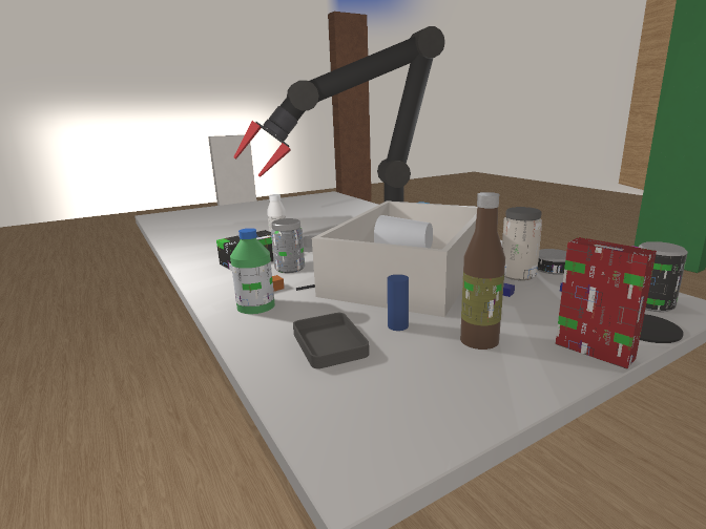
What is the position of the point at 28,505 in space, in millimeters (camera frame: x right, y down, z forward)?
(-848, 632, 1239)

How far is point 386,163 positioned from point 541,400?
104.0 centimetres

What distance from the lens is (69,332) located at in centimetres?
221.0

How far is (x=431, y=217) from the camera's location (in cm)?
112.6

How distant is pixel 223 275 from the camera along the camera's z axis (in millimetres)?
1034

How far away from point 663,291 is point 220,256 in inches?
36.20

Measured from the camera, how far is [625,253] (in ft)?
1.87

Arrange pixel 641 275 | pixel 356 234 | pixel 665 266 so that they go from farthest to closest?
1. pixel 356 234
2. pixel 665 266
3. pixel 641 275

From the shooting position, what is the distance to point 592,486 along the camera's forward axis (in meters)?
1.18

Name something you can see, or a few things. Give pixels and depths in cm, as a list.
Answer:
- bottle (483, 278): 63.8 cm
- jar (288, 246): 100.6 cm
- can (665, 275): 74.1 cm

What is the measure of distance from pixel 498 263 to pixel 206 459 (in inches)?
44.31

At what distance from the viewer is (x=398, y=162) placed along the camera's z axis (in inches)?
56.07

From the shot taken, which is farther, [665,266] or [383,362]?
[665,266]

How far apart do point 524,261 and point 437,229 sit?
0.885ft

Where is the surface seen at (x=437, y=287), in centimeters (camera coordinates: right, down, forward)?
(14.6, 3.9, 77.3)

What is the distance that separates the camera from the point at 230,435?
1456mm

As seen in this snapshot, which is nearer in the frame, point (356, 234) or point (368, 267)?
point (368, 267)

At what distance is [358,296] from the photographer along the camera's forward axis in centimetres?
85.0
